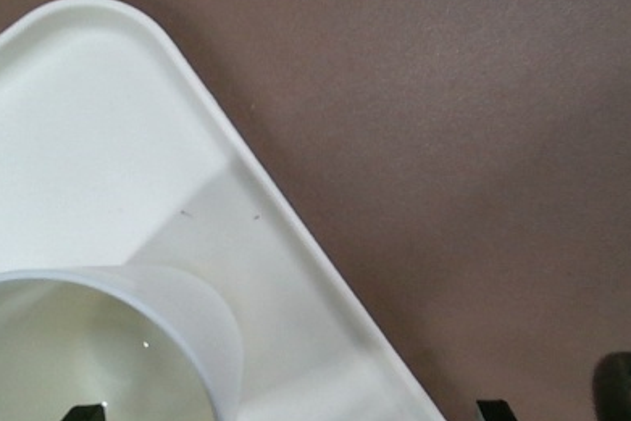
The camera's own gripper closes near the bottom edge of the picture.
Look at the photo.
The end effector points straight at the white cup at <16, 347> after shifting 8.0cm left and 1.1cm up.
The end effector points straight at the tray at <75, 145> after shifting 7.3cm left and 6.7cm up.
Only counting the approach direction, the white cup at <16, 347> is forward of the fingertip plane by 1.8cm.
